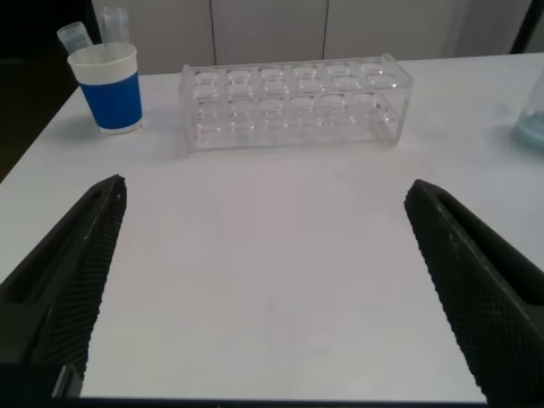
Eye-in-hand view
I need to know which is nearer the camera, point (x=359, y=96) or point (x=18, y=101). Answer in a sentence.
In this photo, of point (x=359, y=96) and point (x=18, y=101), the one closer to the camera is point (x=359, y=96).
does point (x=449, y=153) sit closer to the lens than point (x=493, y=317) does
Reply YES or NO.
NO.
Point (x=452, y=124) and point (x=359, y=96): distance? (in inches) Answer in a sentence.
The segment joining point (x=452, y=124) and point (x=359, y=96) has a length of 5.4 inches.
Where along the depth axis is point (x=452, y=124), counting from the camera? (in inches) Answer in a sentence.
The camera depth at point (x=452, y=124) is 18.0 inches.
i need the depth for point (x=130, y=151)
(in inches) Answer in a sentence.
Point (x=130, y=151) lies at roughly 16.3 inches from the camera.
Is point (x=314, y=134) out past 7 inches from the camera? Reply YES or NO.
YES.
Tell me the distance between point (x=314, y=134) and point (x=449, y=153). (in inches) Answer in a sentence.
In the real scene, point (x=314, y=134) and point (x=449, y=153) are separated by 5.6 inches, point to point.
